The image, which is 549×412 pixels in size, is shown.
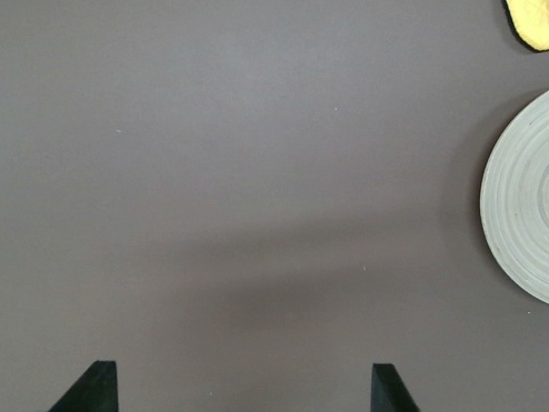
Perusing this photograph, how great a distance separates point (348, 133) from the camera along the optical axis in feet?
1.795

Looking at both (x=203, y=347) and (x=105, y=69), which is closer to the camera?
(x=105, y=69)

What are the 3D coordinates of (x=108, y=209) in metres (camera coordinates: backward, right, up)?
(-0.566, -0.219, -0.004)

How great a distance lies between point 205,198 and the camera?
553 mm

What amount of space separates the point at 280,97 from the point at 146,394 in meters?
0.450

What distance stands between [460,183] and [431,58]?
0.163m

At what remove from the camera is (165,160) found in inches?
21.85

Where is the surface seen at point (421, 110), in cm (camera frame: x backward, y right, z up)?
(-54.3, 18.6, 12.1)

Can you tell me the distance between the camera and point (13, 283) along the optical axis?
582mm

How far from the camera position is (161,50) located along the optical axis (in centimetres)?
53.5

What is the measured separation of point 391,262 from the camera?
0.572m

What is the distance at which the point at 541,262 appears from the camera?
0.550m

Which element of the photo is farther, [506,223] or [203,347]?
[203,347]

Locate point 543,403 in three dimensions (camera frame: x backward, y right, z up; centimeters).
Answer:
(-60.1, 38.0, -27.9)

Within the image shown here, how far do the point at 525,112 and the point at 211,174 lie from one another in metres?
0.387

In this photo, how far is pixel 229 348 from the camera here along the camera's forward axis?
592 mm

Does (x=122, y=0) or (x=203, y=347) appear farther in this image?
(x=203, y=347)

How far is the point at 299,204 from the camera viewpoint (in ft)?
1.836

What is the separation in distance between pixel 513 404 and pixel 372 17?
1.844 ft

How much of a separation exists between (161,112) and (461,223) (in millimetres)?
415

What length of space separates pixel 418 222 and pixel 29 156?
0.515m
